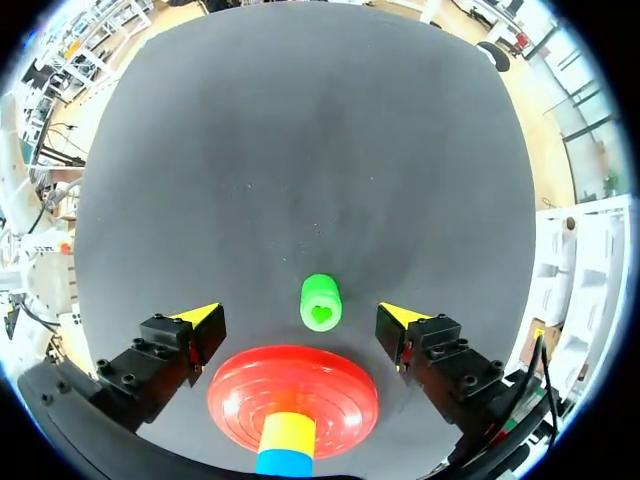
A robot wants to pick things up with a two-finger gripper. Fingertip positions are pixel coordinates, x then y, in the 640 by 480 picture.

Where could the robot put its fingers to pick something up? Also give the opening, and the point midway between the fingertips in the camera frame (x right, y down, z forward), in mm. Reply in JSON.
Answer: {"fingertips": [[288, 297], [353, 294]], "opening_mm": 44, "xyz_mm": [9, 43, 140]}

